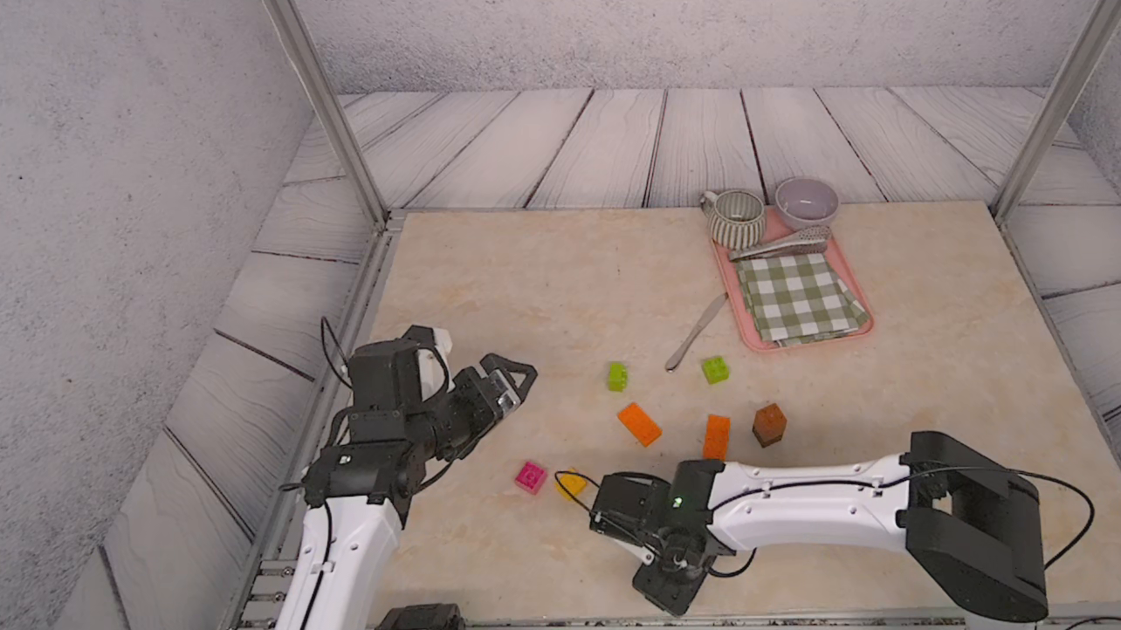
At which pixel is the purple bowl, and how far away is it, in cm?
(808, 203), 120.4 cm
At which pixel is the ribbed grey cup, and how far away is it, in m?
(738, 218), 1.129 m
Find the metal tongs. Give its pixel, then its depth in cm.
(808, 241), 112.8 cm
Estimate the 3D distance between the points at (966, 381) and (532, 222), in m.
0.785
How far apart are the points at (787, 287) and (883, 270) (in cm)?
17.9
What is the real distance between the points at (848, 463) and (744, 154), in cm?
55.6
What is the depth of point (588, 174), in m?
1.207
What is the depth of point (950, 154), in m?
1.184
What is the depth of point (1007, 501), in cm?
48.6
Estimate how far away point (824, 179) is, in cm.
122.3
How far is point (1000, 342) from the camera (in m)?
1.053
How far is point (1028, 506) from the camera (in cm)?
49.2
